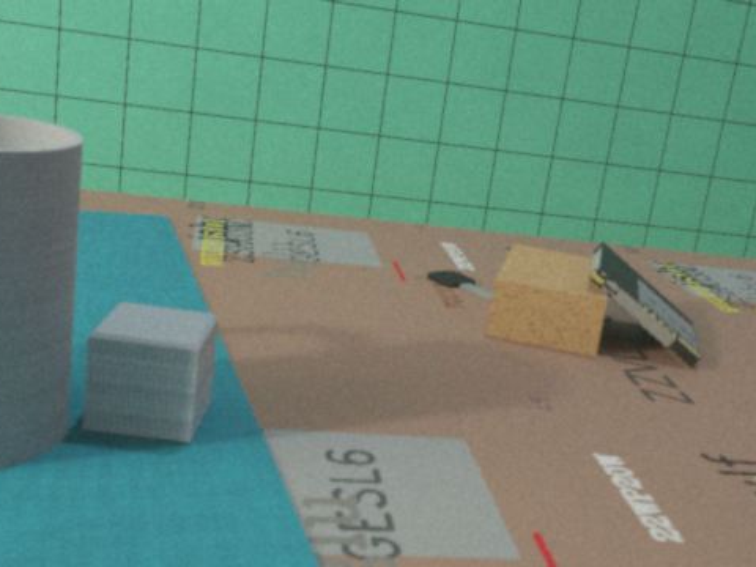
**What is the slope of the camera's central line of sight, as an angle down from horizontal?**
16°

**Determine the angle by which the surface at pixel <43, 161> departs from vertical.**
0°

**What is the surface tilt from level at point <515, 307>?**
90°

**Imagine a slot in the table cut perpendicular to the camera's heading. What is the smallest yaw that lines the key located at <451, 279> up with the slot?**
54°

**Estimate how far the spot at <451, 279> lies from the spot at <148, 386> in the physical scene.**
28.1 centimeters

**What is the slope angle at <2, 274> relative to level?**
90°

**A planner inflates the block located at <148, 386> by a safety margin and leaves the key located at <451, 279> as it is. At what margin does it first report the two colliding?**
22.9 centimeters

